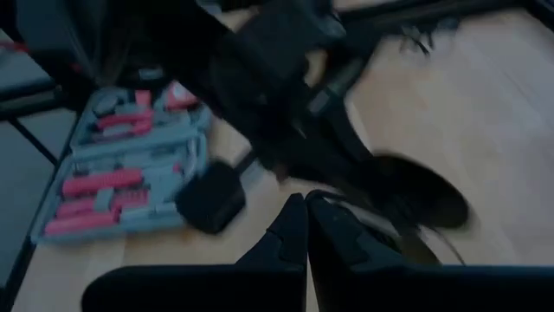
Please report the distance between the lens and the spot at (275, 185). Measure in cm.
32.4
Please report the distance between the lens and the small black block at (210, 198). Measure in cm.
15.1
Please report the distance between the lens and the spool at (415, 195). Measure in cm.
17.1
